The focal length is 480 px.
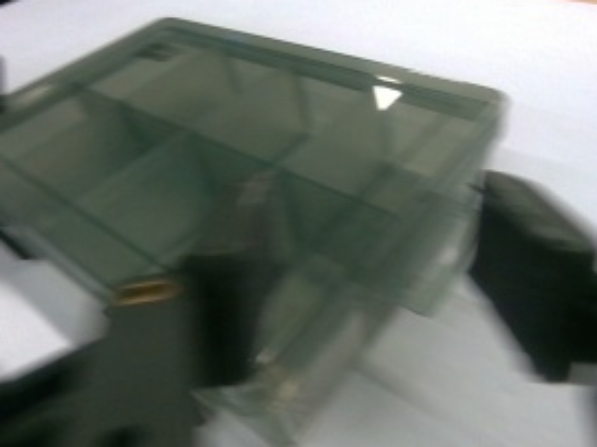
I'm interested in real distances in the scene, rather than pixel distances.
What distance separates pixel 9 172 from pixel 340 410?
15.9 centimetres

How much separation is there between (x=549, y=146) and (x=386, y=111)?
0.080m

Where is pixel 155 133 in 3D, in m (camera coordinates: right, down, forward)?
(-0.060, -0.038, 0.208)

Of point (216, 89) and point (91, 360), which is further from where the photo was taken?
point (216, 89)

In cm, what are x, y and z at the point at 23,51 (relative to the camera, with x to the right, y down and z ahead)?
(-21.9, -13.8, 40.0)

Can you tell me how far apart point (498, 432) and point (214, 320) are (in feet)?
0.331

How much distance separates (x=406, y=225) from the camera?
0.128 metres

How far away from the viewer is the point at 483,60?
276 millimetres

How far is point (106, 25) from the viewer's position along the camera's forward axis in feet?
1.360

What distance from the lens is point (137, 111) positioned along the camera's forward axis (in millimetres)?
212

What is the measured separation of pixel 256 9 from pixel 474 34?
0.178 meters

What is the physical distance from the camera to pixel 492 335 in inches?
5.93

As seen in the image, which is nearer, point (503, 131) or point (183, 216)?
point (183, 216)

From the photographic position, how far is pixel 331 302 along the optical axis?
0.348ft

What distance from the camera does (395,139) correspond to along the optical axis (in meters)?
0.196

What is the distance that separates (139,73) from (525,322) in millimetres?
234

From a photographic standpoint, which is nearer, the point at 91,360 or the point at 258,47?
the point at 91,360

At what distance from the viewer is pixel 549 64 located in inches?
10.24

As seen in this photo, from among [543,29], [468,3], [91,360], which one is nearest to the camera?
[91,360]

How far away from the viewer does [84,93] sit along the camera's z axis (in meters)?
0.226

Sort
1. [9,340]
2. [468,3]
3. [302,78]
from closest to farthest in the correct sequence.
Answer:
[9,340] → [302,78] → [468,3]

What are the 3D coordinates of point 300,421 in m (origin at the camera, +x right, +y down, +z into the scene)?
(0.001, 0.055, 0.133)

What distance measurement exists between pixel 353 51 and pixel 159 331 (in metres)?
0.282
